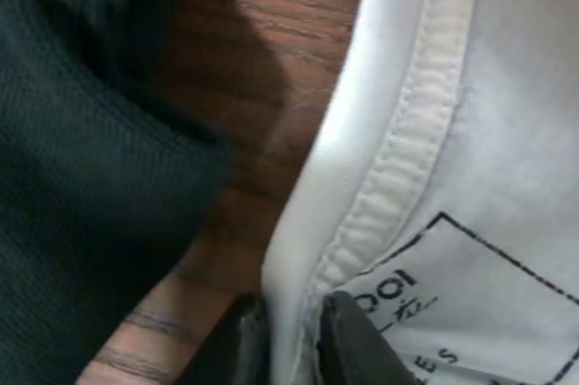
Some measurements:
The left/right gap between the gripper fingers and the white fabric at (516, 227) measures 0.04 m right.
